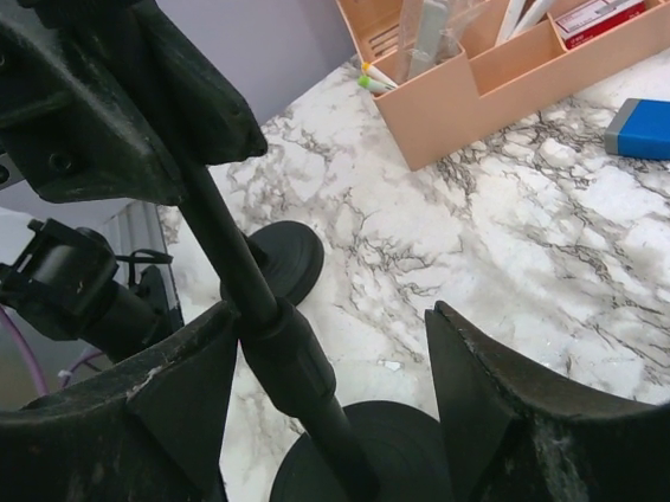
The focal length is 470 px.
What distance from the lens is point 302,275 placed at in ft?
1.367

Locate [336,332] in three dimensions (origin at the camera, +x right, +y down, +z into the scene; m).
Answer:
(0.002, 0.066, 0.379)

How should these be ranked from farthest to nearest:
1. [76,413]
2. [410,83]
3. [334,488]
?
[410,83] → [334,488] → [76,413]

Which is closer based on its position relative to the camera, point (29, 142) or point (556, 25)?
point (29, 142)

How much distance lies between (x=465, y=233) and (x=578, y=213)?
0.278 ft

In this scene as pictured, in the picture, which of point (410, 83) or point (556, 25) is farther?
point (556, 25)

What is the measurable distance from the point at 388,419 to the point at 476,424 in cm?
18.2

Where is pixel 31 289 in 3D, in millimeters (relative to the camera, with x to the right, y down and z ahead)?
(-242, 31, 378)

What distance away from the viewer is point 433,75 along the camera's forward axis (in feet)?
1.244

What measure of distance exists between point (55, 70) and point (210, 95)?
3.1cm

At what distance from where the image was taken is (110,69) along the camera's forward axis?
9.4cm

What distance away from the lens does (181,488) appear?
0.087 m

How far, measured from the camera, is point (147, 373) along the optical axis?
9.0cm

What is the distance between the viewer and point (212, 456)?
106 mm

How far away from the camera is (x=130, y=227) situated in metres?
0.674

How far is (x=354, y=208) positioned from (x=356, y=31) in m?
0.330

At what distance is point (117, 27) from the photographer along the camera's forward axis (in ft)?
0.299

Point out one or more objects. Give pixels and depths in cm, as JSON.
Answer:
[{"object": "blue eraser", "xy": [651, 128], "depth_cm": 32.0}]
